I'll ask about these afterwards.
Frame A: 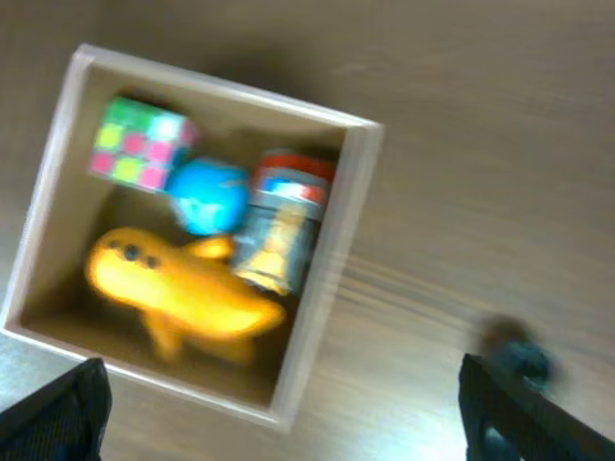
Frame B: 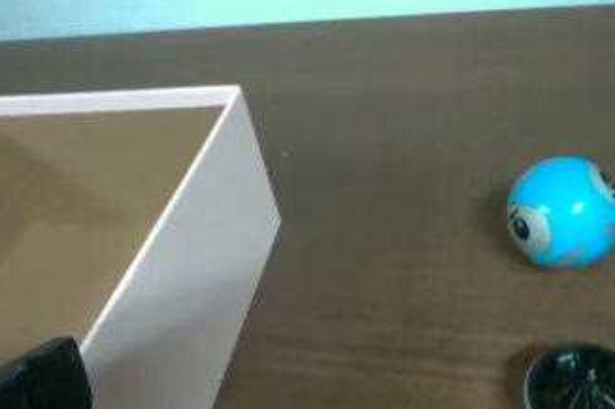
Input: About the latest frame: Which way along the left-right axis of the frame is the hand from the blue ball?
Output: Left.
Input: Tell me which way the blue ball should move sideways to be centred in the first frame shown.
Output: Right.
